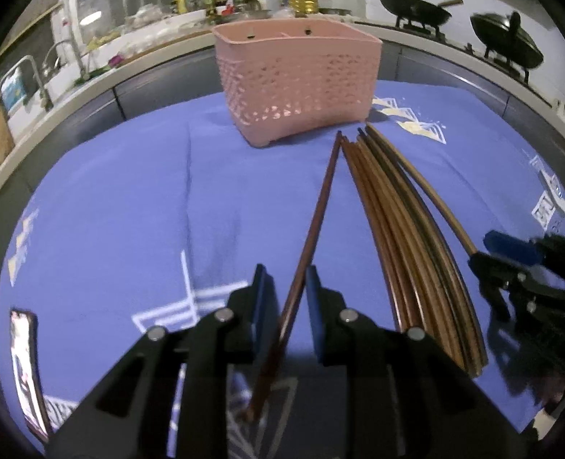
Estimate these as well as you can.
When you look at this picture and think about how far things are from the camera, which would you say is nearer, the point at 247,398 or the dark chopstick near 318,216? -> The point at 247,398.
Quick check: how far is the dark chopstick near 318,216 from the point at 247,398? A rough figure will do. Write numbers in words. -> One hundred twenty-three millimetres.
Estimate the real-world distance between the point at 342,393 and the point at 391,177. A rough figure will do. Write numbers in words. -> One hundred sixty-four millimetres.
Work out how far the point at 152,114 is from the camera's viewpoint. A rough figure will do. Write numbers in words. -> Three hundred fourteen millimetres.
